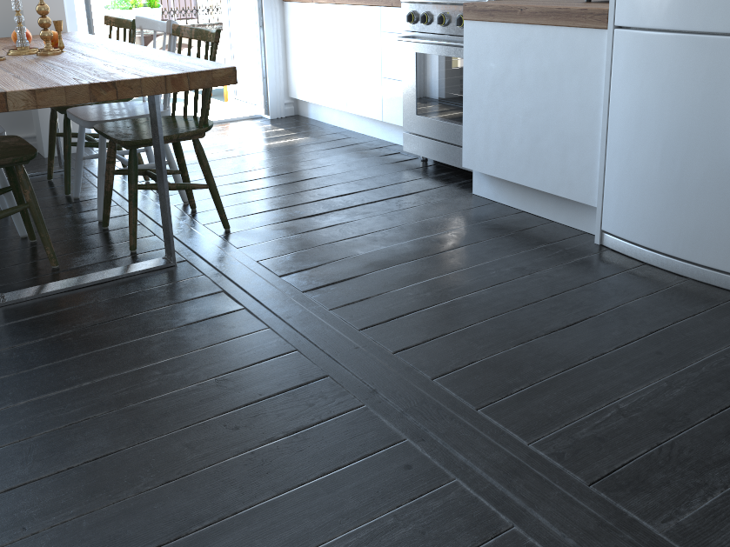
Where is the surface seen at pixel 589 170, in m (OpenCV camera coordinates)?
(0.85, -0.39, 2.87)

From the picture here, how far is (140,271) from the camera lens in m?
2.78

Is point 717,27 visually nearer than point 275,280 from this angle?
Yes

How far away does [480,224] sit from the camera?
316 centimetres

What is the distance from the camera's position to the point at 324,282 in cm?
266

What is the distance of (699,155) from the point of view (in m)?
2.45

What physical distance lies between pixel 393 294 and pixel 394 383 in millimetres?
573

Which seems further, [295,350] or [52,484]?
[295,350]

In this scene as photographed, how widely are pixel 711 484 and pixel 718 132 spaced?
121 centimetres

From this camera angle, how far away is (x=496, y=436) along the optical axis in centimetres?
181

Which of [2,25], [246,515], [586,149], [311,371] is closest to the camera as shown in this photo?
[246,515]

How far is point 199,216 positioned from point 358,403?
1.68m

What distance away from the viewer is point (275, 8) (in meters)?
5.15

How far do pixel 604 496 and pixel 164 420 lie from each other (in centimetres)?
102

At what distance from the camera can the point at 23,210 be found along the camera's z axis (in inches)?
120

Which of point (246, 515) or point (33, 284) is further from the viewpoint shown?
point (33, 284)

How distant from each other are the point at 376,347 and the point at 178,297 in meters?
0.76

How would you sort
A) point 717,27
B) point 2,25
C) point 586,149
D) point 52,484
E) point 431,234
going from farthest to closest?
1. point 2,25
2. point 431,234
3. point 586,149
4. point 717,27
5. point 52,484

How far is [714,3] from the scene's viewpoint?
2.26 metres

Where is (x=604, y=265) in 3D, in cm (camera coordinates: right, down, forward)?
(85, -3, 273)

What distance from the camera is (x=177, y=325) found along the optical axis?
7.82 ft

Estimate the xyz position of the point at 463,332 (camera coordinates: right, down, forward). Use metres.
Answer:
(0.29, 0.17, 2.29)

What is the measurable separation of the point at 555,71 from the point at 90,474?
2139 millimetres
